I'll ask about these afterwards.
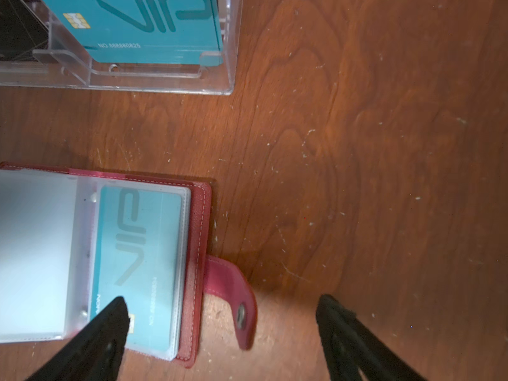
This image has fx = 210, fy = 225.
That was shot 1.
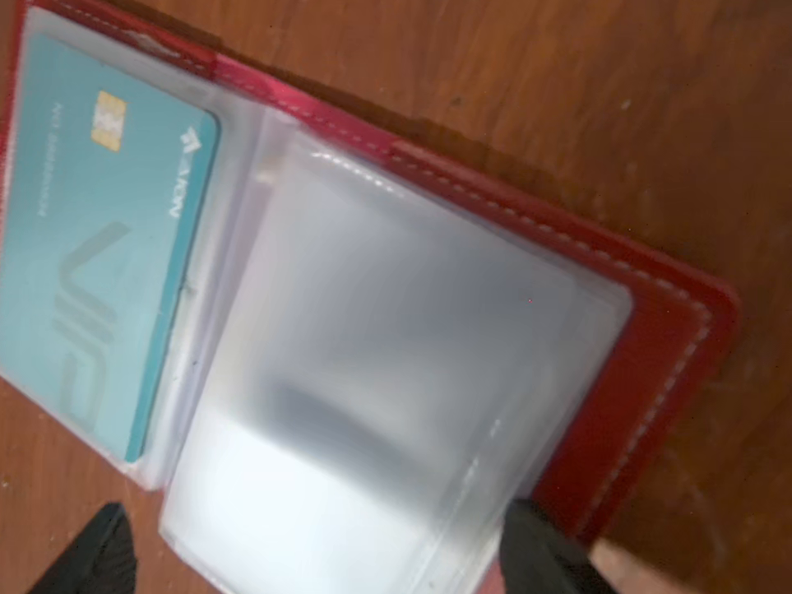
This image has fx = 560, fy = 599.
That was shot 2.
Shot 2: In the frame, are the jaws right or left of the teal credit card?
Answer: right
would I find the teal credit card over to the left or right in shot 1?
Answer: left
